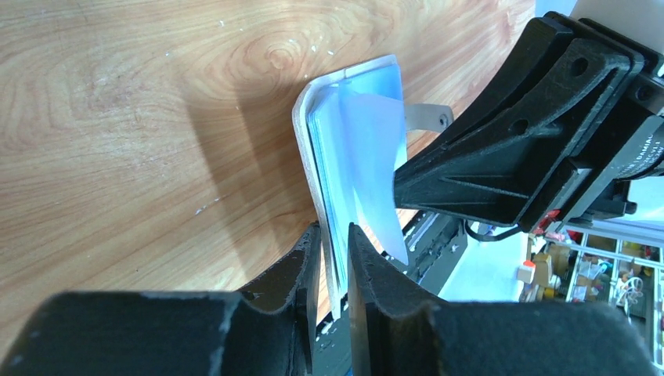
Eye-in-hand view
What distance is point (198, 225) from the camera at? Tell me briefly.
Roughly 150 mm from the viewpoint.
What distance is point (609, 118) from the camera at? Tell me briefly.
Roughly 154 mm from the viewpoint.
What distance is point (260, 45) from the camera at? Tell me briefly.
Roughly 159 mm from the viewpoint.
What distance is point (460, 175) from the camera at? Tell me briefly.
Roughly 183 mm from the viewpoint.
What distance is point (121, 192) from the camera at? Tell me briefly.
Roughly 124 mm from the viewpoint.
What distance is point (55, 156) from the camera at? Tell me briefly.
Roughly 107 mm from the viewpoint.
